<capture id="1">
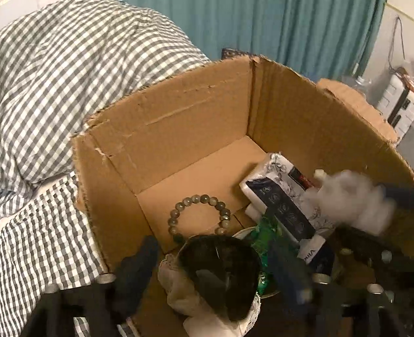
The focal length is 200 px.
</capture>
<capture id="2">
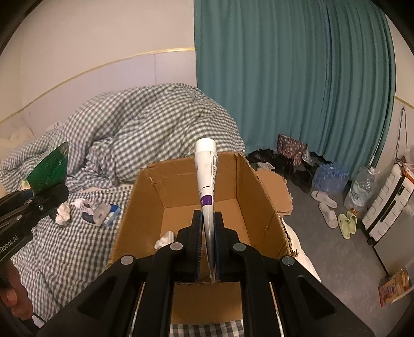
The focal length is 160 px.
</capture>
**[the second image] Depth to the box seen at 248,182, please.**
around 32.3 cm

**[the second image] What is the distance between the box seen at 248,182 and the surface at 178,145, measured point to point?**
around 28.6 cm

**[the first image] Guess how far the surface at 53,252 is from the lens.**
around 23.4 cm

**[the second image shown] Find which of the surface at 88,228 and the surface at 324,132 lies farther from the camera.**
the surface at 324,132

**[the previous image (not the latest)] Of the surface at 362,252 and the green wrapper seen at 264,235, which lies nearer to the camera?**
the surface at 362,252

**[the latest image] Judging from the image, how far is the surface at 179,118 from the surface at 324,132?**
around 200.3 cm

